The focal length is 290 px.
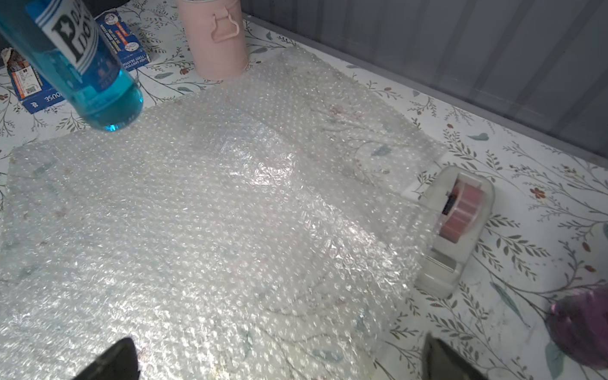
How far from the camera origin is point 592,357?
0.816 feet

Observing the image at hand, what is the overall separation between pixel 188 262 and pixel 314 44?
412mm

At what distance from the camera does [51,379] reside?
0.773 ft

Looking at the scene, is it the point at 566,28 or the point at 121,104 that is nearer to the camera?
the point at 121,104

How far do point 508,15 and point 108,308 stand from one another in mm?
540

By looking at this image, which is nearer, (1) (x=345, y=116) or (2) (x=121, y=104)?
(2) (x=121, y=104)

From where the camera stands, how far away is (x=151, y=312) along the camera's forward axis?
0.881 feet

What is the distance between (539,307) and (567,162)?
19.8 cm

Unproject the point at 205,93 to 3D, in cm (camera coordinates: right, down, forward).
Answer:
(-15.5, -14.1, 44.3)

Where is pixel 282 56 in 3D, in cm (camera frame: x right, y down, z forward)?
(-3.9, -21.6, 50.1)

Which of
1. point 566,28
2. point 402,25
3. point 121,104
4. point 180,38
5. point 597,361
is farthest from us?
point 180,38

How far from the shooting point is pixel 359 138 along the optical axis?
401mm

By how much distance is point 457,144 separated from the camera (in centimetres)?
40.1

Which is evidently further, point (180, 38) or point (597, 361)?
point (180, 38)

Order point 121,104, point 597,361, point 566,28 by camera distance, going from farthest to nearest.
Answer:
point 566,28
point 597,361
point 121,104

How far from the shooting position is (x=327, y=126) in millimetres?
412

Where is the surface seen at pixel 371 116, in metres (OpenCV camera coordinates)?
(0.095, -0.099, 0.424)

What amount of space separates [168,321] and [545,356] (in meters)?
0.34

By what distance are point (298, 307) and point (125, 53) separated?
46.2 cm

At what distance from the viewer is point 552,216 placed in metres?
0.34

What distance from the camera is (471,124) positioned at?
422 mm

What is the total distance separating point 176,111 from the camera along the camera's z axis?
419 millimetres

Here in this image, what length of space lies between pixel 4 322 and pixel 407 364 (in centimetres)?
37.7
